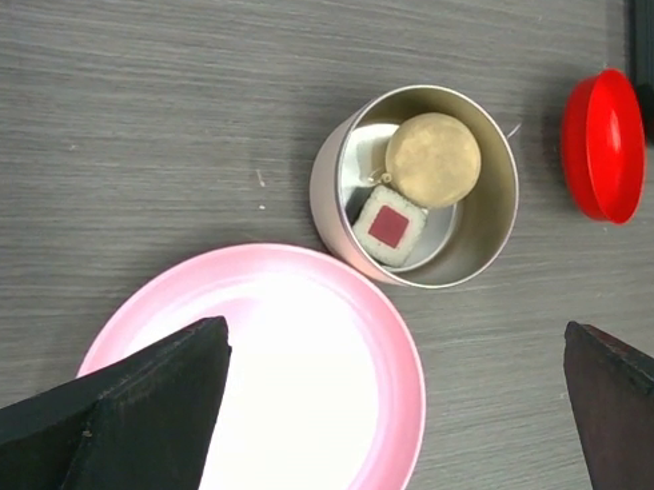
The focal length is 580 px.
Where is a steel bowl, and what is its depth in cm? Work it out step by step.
Pixel: (469, 227)
Endpoints: (414, 86), (414, 286)
Size in the image = 286 − 86 = 200 px
Physical size ≈ 12.3 cm
Depth = focal length × physical size / size in the image = 580 × 12.3 / 200 = 35.7 cm
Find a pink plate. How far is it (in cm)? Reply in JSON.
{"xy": [319, 425], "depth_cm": 35.9}
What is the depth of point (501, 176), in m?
0.356
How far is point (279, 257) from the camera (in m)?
0.330
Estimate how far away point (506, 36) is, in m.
0.424
